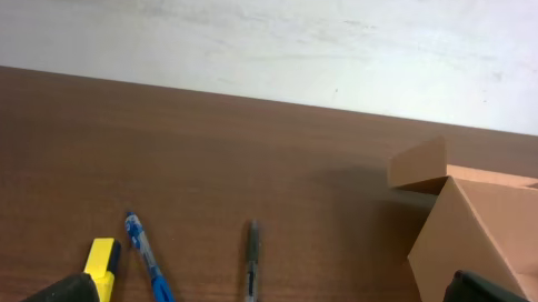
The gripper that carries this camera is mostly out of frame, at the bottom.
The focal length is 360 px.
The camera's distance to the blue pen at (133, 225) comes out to 325 millimeters.
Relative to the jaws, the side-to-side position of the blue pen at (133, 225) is 129 millimeters left.
